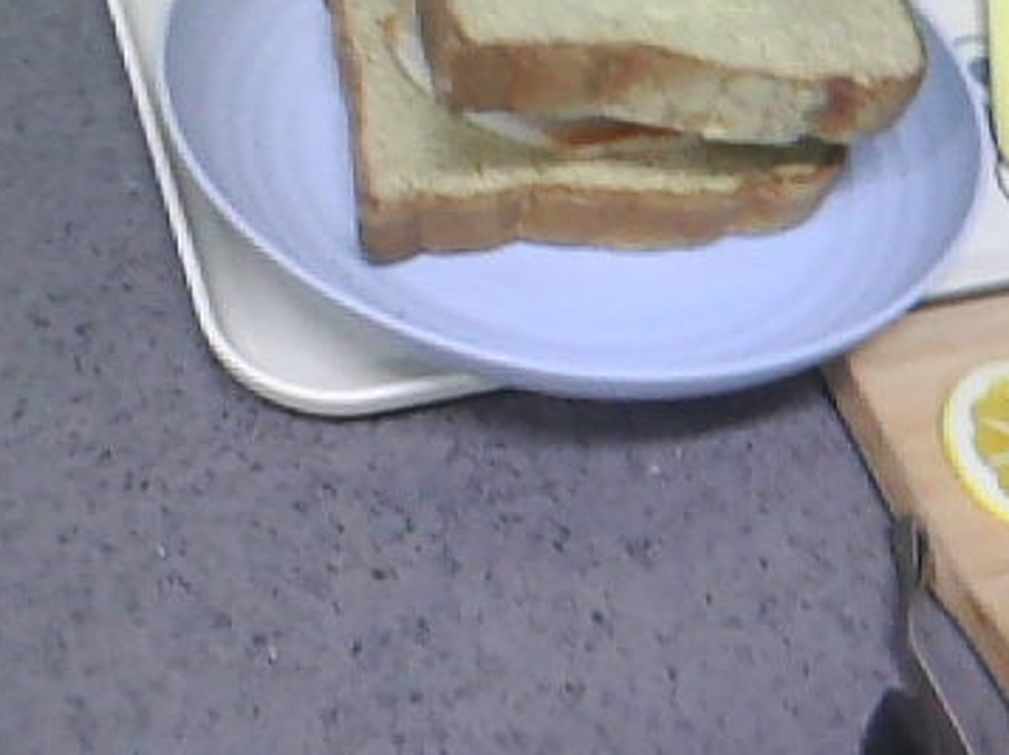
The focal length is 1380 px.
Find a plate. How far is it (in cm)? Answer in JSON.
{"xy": [722, 315], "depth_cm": 37.7}
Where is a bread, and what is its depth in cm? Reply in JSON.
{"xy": [722, 43], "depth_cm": 34.8}
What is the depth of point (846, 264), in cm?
39.0
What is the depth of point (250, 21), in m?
0.401
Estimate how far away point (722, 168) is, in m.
0.375
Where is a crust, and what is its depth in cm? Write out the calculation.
Location: (651, 86)
Opposite edges: (421, 21), (877, 130)
Apparent size = sqrt((877 - 421)^2 + (130 - 21)^2) = 469 px
Physical size ≈ 12.2 cm
Distance from the camera = focal length * physical size / apparent size = 1380 * 12.2 / 469 = 35.9 cm
